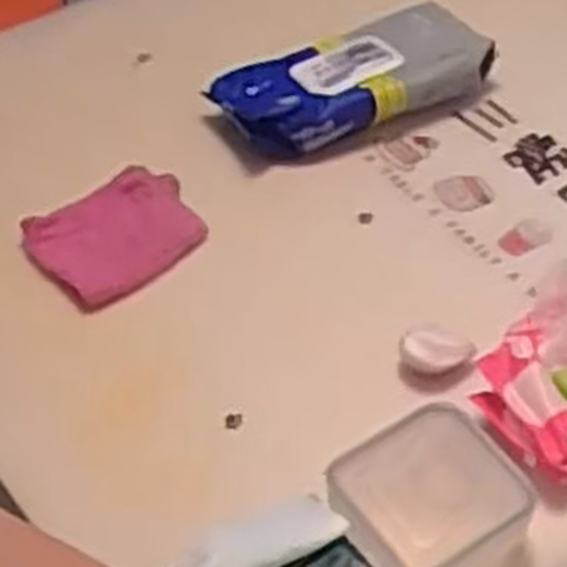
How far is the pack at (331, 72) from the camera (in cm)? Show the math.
Endpoints: (235, 125), (489, 37)
Physical size ~ 24.6 cm
Size in pixels = sqrt((489 - 235)**2 + (125 - 37)**2) = 269 px
Focal length ~ 1180 px
Distance from the camera = focal length * physical size / size in pixels = 1180 * 24.6 / 269 = 107.9 cm
